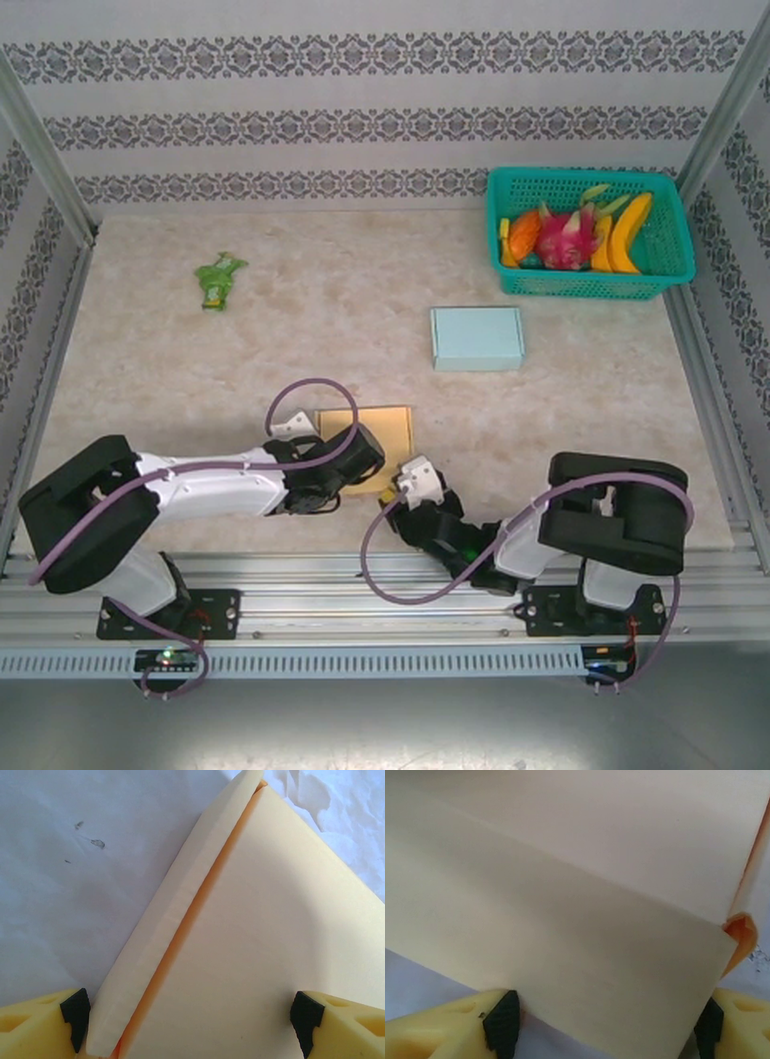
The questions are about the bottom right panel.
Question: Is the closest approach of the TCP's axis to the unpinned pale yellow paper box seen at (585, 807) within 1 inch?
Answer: No

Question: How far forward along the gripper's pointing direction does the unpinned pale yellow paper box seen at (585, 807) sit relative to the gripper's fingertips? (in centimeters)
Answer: Roughly 1.8 centimeters ahead of the tips.

